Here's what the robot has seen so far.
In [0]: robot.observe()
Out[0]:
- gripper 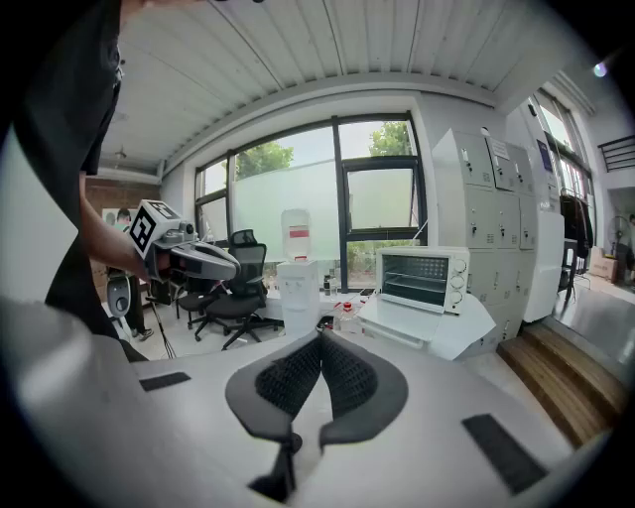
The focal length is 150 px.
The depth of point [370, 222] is 1.71 m.
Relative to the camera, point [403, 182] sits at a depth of 1.54 m.
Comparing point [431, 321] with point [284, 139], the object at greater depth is point [284, 139].
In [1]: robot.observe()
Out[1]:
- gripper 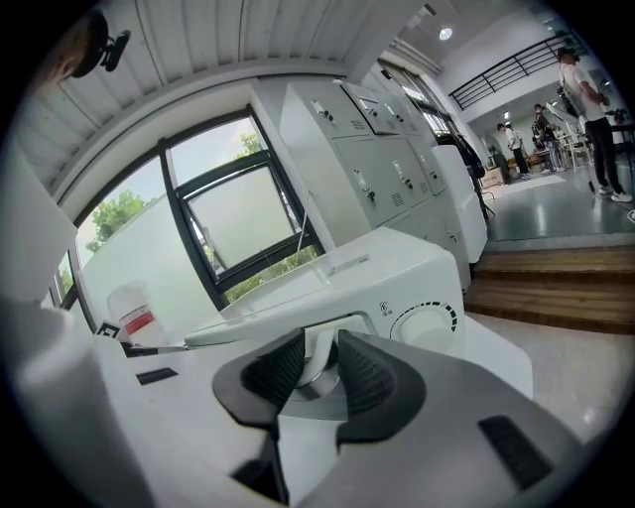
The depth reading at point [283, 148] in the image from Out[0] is 1.83 m.
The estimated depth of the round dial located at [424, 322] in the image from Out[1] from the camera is 0.09 m.
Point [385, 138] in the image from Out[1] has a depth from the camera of 0.68 m.
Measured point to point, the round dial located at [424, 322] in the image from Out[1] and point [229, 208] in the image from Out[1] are 1.44 m apart.
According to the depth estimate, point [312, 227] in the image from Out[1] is 1.24 m from the camera.
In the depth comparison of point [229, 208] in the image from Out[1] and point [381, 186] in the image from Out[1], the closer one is point [381, 186] in the image from Out[1].
